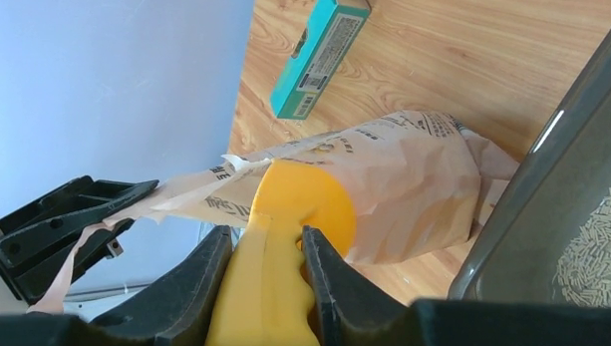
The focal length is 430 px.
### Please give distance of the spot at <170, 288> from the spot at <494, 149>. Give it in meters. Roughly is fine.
Around 0.34 meters.

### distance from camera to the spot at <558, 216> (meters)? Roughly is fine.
Around 0.32 meters.

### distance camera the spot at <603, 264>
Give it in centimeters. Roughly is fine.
Around 31 centimeters.

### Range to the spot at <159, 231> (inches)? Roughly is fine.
Around 38 inches.

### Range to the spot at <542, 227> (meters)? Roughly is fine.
Around 0.31 meters.

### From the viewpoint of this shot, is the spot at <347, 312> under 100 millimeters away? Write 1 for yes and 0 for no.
1

